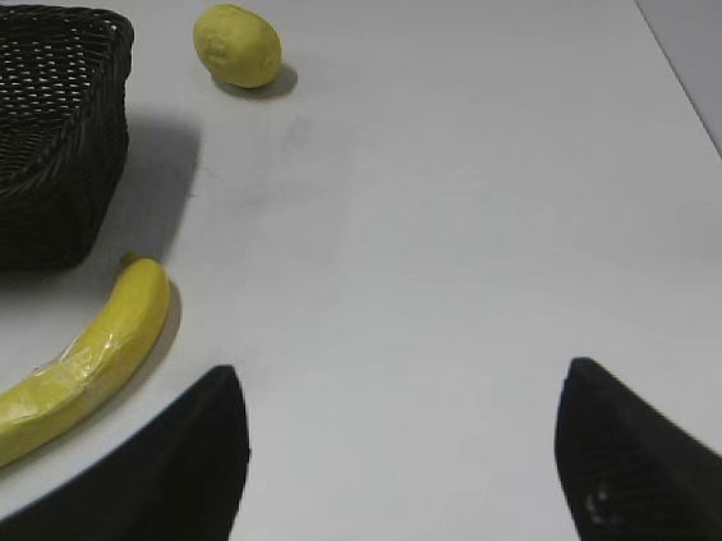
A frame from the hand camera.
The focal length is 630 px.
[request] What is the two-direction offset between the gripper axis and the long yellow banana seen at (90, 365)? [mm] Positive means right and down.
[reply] -172, 113
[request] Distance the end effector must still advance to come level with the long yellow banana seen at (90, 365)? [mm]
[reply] 206
